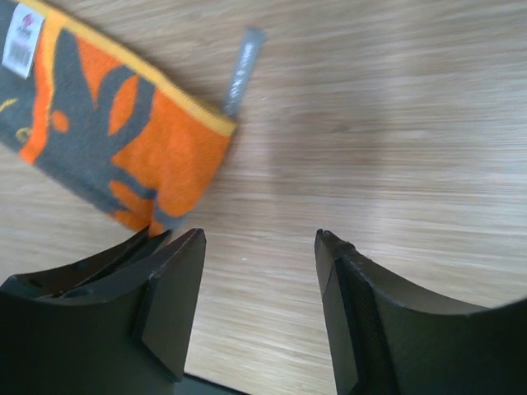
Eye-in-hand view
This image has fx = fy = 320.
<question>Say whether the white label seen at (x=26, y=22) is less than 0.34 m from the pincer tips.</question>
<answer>yes</answer>
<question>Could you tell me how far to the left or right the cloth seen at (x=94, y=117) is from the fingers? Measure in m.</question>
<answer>left: 0.128 m</answer>
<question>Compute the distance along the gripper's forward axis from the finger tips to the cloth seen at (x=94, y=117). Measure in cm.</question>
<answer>about 12.2 cm</answer>
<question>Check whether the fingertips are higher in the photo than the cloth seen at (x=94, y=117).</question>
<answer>no</answer>
